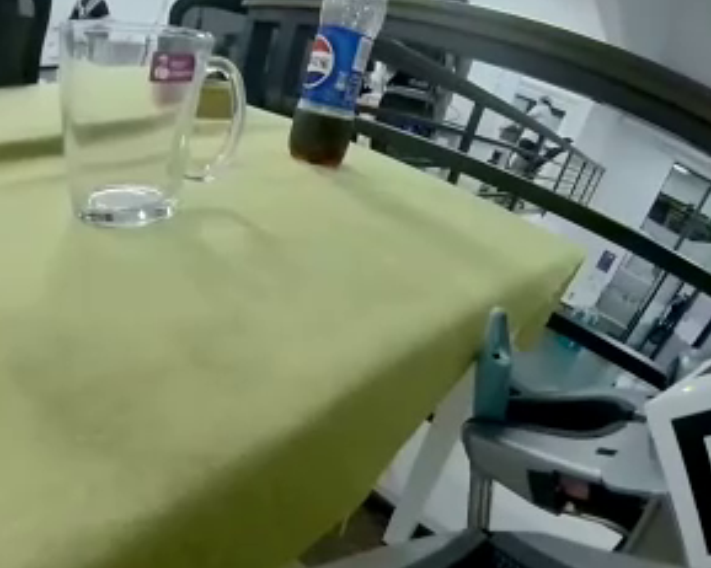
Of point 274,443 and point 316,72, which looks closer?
point 274,443

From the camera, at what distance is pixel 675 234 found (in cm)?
461.7

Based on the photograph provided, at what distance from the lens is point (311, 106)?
37.7cm

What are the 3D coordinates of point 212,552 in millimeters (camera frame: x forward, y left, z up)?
(82, 41, -65)

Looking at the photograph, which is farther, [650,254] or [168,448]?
[650,254]

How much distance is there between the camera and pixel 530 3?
362.0cm

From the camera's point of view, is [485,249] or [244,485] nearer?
[244,485]

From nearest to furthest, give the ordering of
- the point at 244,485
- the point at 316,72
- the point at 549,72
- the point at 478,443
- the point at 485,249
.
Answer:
the point at 244,485, the point at 478,443, the point at 485,249, the point at 316,72, the point at 549,72

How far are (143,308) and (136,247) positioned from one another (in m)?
0.053

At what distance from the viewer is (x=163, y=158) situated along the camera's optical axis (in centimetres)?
19.0

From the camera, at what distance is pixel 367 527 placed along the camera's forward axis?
2.476ft

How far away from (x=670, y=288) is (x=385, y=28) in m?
6.752

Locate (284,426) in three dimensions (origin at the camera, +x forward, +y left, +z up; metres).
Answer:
(0.103, 0.021, -0.039)

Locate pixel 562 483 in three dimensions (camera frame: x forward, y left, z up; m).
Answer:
(0.128, -0.086, -0.087)

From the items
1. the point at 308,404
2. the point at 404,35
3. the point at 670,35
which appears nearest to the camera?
the point at 308,404

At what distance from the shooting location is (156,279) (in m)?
0.158

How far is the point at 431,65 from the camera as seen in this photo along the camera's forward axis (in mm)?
1307

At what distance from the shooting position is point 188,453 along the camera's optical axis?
0.089 m

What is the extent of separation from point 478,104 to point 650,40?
301.4 cm

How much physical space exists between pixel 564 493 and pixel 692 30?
4783 mm

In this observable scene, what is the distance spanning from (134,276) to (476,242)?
23.4cm

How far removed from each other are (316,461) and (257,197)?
0.663 ft

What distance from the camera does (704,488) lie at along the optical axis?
0.067m
